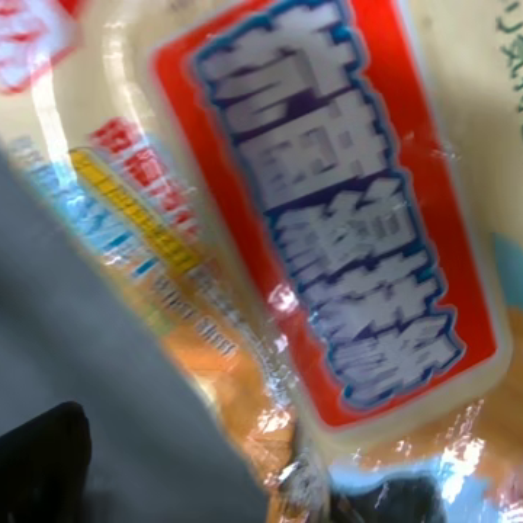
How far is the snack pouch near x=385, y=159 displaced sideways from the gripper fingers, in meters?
0.014 right
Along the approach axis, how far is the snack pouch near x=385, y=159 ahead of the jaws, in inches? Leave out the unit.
0.5
